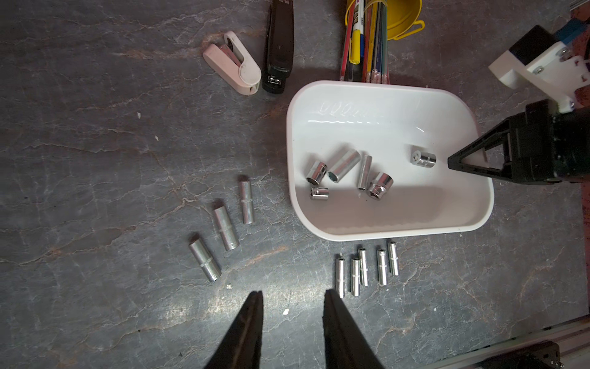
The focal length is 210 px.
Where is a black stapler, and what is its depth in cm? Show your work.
Pixel: (279, 31)
Edge pixels: (266, 45), (293, 47)
Span in pixels = sqrt((293 - 266)^2 + (47 - 45)^2) = 27 px
True span: about 3.2 cm
Distance = focal length * true span / span in pixels = 210 * 3.2 / 27 = 24.9 cm
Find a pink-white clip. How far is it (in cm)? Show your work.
Pixel: (242, 74)
Edge pixels: (222, 77), (250, 55)
Span in pixels = sqrt((250 - 222)^2 + (77 - 55)^2) = 36 px
True span: about 4.1 cm
Distance = focal length * true span / span in pixels = 210 * 4.1 / 36 = 23.9 cm
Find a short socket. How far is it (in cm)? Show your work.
Pixel: (318, 171)
Edge pixels: (310, 183), (323, 162)
Span in pixels = sqrt((323 - 310)^2 + (183 - 162)^2) = 25 px
True span: about 3.1 cm
Distance = focal length * true span / span in pixels = 210 * 3.1 / 25 = 26.0 cm
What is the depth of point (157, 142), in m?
0.236
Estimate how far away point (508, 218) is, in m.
0.400
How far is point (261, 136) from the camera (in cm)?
27.1
